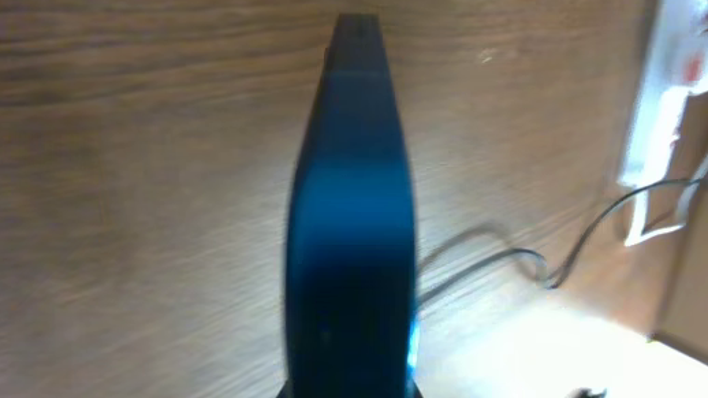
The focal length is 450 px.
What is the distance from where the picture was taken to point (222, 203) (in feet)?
0.606

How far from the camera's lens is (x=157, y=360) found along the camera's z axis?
186 mm

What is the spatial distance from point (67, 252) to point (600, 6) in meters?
0.379

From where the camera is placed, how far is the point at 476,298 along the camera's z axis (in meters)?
0.340

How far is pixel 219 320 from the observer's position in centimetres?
19.9

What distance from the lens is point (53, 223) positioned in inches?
5.85

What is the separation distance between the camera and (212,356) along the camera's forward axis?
0.665ft

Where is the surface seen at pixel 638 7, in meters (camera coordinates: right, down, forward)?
(0.246, -0.165, 0.378)

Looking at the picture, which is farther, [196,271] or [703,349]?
[703,349]

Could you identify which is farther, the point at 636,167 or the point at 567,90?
the point at 636,167

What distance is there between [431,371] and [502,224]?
0.122m

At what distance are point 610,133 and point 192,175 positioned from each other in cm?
39.1

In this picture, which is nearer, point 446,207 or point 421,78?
point 421,78

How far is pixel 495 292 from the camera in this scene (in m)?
0.357

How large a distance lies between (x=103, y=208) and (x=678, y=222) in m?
0.777

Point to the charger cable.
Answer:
(511, 250)

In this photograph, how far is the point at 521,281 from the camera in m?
0.381

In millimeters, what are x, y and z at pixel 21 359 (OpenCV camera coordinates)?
(-115, 55, 153)

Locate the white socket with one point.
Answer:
(669,71)
